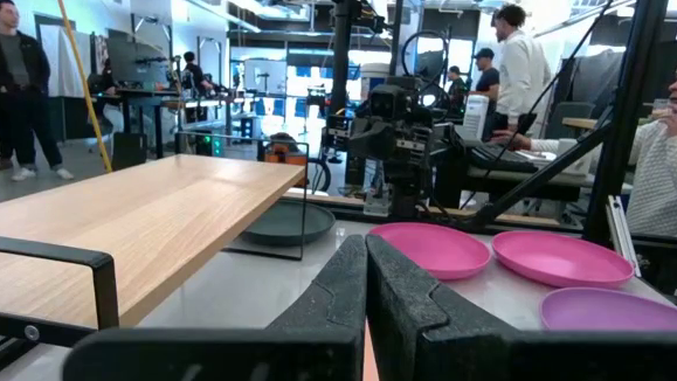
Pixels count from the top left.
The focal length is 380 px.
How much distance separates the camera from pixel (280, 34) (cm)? Estimated at 445.5 centimeters.
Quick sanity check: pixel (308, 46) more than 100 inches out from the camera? Yes
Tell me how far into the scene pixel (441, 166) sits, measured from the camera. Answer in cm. The camera is 104.6 centimeters from pixel (441, 166).
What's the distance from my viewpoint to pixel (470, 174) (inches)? Somewhere near 42.0 inches.
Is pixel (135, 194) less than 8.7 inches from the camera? No
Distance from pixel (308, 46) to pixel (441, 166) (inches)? Estimated: 151.5 inches.
